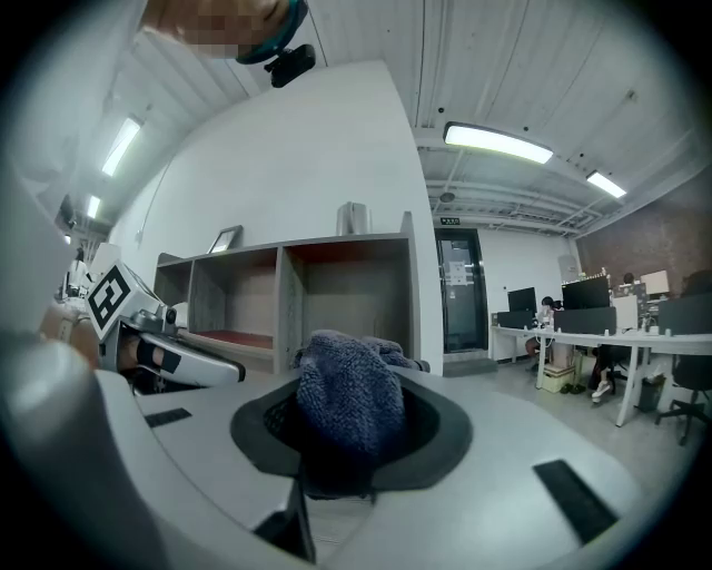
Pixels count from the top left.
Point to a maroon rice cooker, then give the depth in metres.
No maroon rice cooker in this image.
I'd like to know how much farther the point at <498, 236> is than the point at <497, 360> from where the camera is. [metres]
Approx. 0.47 meters.
the depth at the point at <254, 236>? [metres]
Approx. 0.50 meters.
Give me the depth of the cloth. [metres]
Approx. 0.07 meters.
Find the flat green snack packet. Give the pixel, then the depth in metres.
Not visible.
